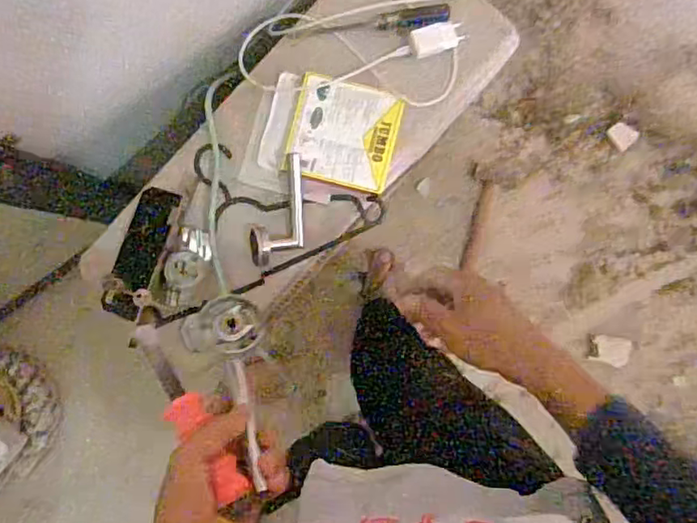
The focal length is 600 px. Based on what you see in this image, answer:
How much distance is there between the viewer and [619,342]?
4.195 feet

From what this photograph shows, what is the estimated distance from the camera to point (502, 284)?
1.26 m

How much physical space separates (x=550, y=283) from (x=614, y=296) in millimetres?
133

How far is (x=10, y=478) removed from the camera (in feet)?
3.65

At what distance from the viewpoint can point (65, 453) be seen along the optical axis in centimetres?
119.2

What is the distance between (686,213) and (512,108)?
411 millimetres

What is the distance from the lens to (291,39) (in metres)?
0.78

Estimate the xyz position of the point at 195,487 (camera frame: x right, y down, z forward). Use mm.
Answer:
(-113, 164, 432)

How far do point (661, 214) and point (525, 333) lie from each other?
1.254 feet

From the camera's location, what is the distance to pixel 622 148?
1286 mm

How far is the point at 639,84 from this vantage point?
4.178 feet

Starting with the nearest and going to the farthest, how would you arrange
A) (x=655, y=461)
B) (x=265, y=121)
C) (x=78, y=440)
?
(x=655, y=461) → (x=265, y=121) → (x=78, y=440)

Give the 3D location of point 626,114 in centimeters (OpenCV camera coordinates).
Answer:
(56.7, -30.8, 128.0)

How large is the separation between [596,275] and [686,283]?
7.06 inches

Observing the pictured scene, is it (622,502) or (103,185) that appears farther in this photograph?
(103,185)

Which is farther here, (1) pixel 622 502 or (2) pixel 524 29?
(2) pixel 524 29

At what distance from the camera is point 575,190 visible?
128.9cm

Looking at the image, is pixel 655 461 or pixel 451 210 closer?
pixel 655 461

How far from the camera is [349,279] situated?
4.005ft

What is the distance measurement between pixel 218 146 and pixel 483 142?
685 mm

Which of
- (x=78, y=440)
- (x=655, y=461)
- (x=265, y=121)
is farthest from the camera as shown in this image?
(x=78, y=440)

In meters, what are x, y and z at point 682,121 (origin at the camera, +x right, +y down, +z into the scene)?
(0.672, -0.288, 1.271)

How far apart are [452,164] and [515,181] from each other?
142 millimetres
